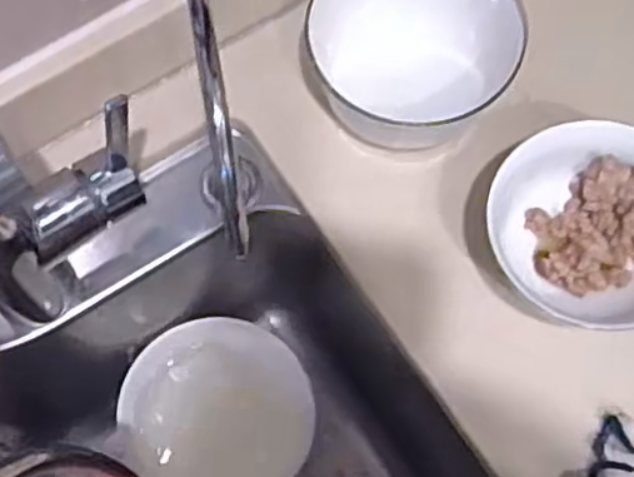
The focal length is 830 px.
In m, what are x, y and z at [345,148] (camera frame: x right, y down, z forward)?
(0.018, -0.059, 0.573)

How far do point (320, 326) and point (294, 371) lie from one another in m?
0.080

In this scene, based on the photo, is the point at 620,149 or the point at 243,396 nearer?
the point at 620,149

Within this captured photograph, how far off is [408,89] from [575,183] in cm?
12.3

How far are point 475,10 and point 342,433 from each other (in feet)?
1.144

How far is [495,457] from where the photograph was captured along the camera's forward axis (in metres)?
0.492

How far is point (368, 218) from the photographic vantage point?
558 mm

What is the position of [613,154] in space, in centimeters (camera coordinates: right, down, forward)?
(17.3, -4.7, 50.8)

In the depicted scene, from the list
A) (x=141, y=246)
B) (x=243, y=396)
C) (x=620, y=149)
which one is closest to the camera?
(x=620, y=149)

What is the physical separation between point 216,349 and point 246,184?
0.478 feet

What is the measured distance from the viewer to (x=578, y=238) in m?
0.517

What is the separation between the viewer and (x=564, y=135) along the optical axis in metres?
0.497

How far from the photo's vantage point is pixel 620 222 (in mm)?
515

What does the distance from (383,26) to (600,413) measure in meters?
0.274

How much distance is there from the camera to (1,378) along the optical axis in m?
0.659

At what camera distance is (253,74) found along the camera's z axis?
0.587 metres

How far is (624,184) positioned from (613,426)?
0.142 metres

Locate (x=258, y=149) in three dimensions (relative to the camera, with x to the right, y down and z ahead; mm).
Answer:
(-41, -59, 581)

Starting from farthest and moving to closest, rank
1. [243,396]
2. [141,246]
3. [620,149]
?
[243,396]
[141,246]
[620,149]

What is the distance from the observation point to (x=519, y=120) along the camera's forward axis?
0.569 meters

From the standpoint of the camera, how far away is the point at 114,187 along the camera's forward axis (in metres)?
0.492
